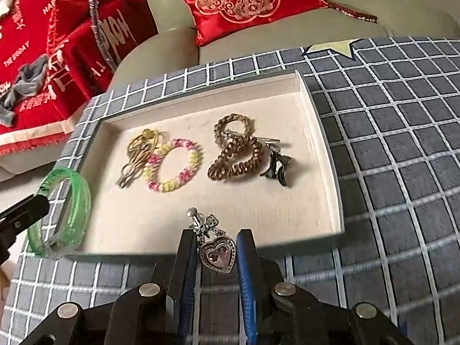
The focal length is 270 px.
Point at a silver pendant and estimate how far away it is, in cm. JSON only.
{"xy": [218, 254], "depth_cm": 12.7}
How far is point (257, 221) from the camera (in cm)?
23.3
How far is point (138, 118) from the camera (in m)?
0.368
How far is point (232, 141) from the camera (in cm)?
29.0
